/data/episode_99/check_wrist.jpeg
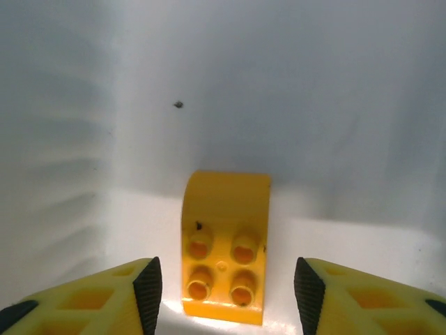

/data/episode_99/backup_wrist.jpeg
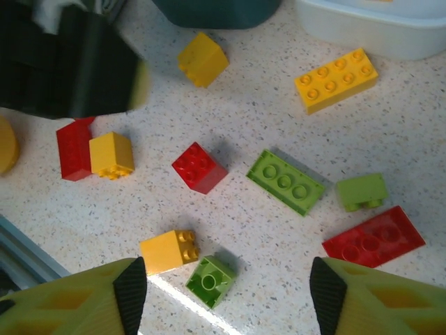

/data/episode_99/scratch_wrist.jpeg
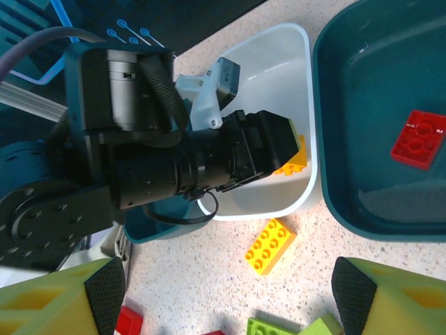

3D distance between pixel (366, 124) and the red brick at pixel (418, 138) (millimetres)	61
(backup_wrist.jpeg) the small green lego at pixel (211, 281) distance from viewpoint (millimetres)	238
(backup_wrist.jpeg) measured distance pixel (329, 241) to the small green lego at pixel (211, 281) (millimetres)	105
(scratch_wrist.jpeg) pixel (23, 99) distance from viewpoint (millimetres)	722
